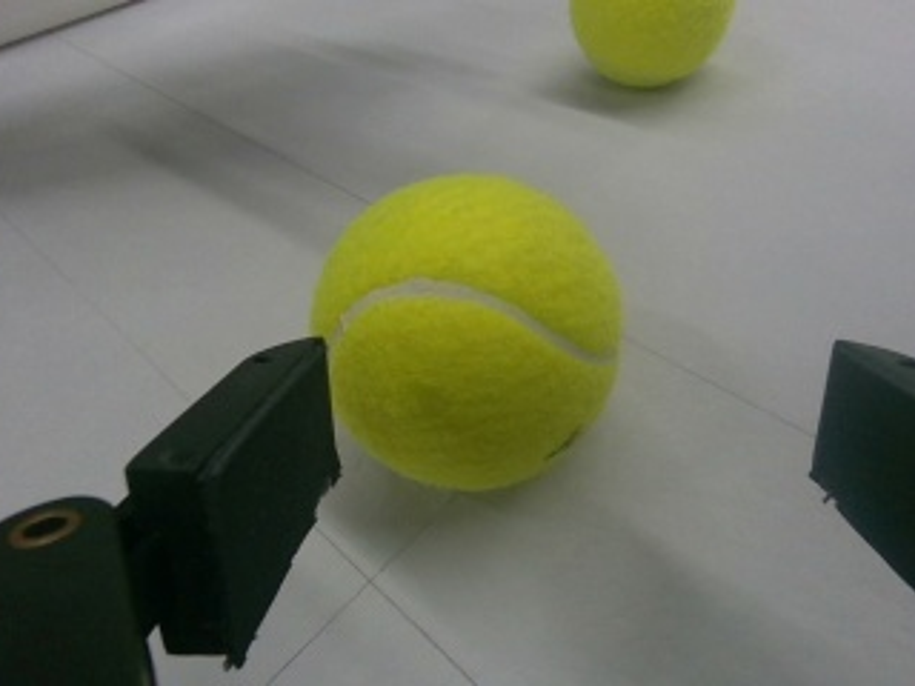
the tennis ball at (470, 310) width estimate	0.06 m
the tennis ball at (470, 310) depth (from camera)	0.11 m
